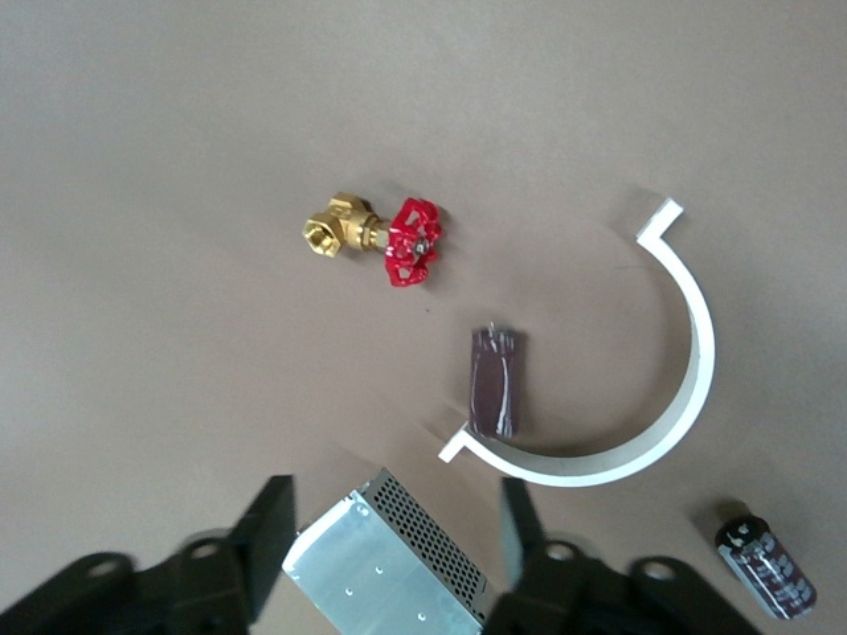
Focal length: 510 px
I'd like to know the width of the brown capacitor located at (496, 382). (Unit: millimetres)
32
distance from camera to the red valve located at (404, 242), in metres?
0.275
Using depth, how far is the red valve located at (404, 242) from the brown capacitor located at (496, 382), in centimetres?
9.9
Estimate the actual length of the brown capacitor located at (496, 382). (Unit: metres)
0.066
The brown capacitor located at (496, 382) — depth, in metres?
0.304
